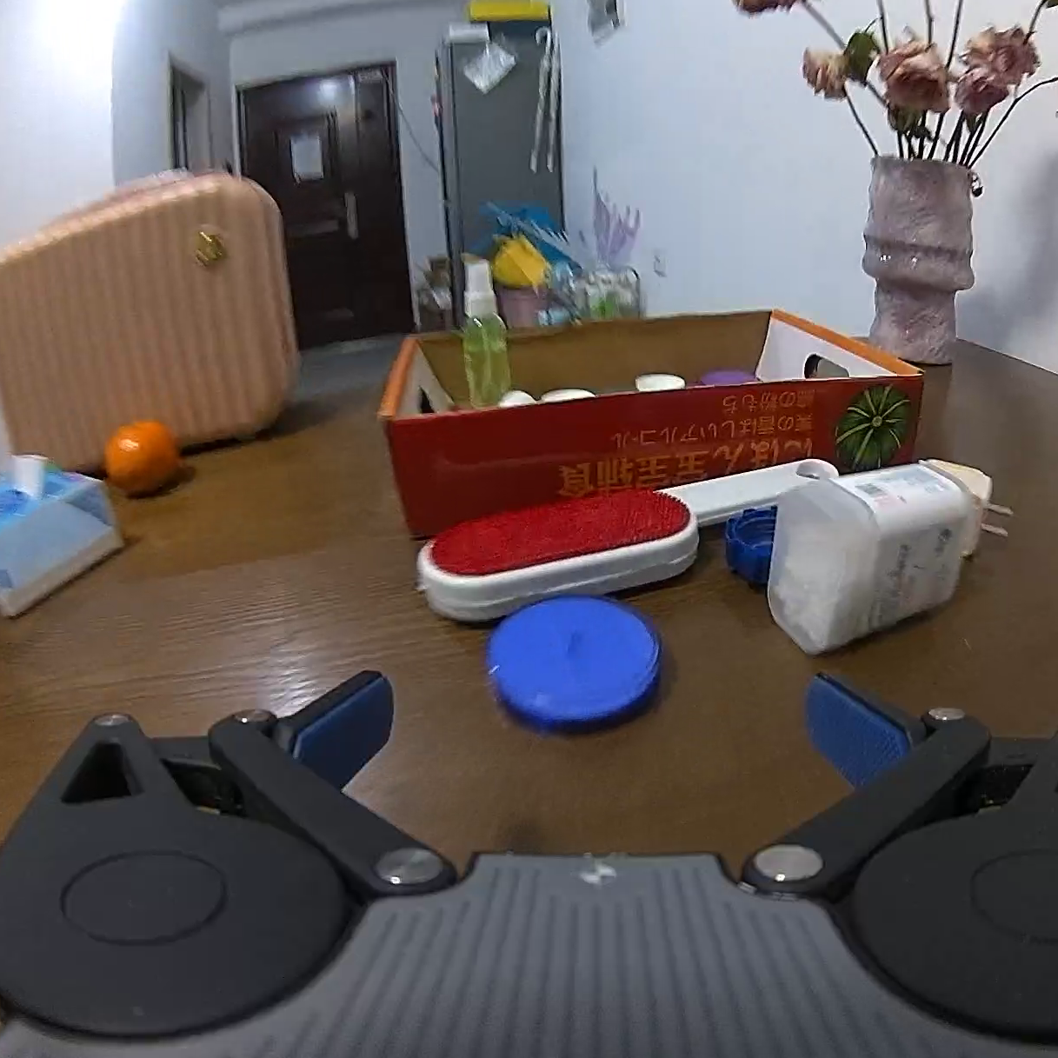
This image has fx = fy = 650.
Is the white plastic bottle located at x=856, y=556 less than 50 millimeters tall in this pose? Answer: no
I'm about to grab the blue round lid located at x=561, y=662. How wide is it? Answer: Measured across, the blue round lid located at x=561, y=662 comes to 64 millimeters.
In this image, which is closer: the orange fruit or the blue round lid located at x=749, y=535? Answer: From the camera's viewpoint, the closer of the orange fruit and the blue round lid located at x=749, y=535 is the blue round lid.
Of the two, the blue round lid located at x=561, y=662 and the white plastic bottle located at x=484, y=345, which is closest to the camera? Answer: Between the white plastic bottle located at x=484, y=345 and the blue round lid located at x=561, y=662, the nearer to the camera turns out to be the blue round lid.
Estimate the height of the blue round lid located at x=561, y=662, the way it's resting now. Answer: As it sits, the blue round lid located at x=561, y=662 is 17 millimeters tall.
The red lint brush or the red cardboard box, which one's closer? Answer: In this photo, of the red cardboard box and the red lint brush, the one closer to the camera is the red lint brush.
